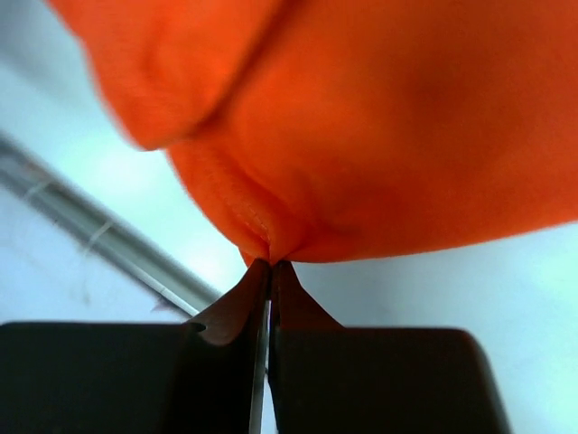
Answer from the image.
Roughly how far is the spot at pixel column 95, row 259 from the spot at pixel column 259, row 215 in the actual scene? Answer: Approximately 0.176 m
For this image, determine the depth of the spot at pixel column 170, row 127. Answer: Approximately 0.142 m
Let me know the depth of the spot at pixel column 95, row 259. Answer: Approximately 0.254 m
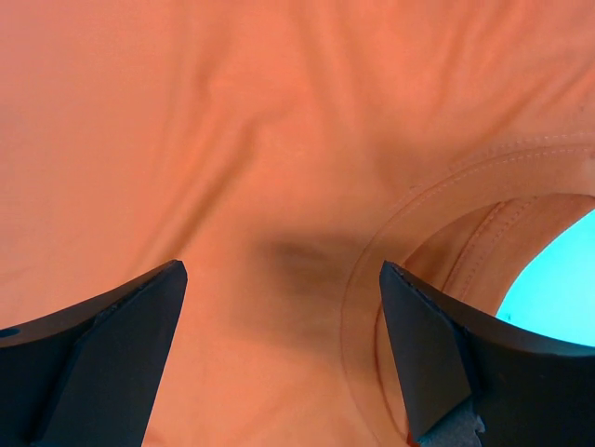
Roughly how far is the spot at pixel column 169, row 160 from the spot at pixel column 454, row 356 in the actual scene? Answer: Approximately 0.194 m
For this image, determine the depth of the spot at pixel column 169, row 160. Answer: Approximately 0.222 m
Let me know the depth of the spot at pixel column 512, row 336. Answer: Approximately 0.075 m
